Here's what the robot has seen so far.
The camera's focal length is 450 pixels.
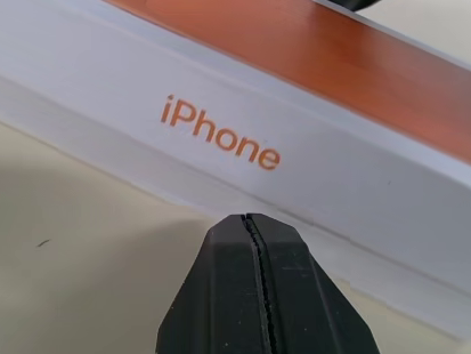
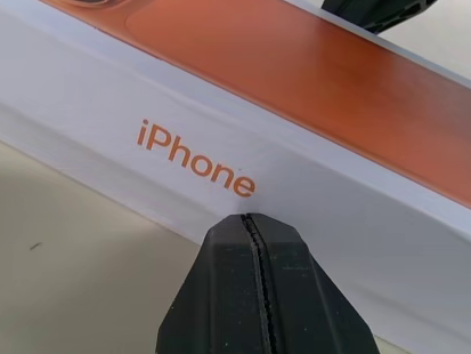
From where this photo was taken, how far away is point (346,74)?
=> Roughly 0.129 meters.
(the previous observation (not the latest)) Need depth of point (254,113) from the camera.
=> It's 0.096 meters away.
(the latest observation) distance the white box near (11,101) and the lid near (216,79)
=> 0.050 meters or so.
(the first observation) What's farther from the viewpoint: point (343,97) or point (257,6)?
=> Point (257,6) is more distant.
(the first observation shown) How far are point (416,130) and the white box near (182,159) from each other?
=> I'd say 0.054 meters.
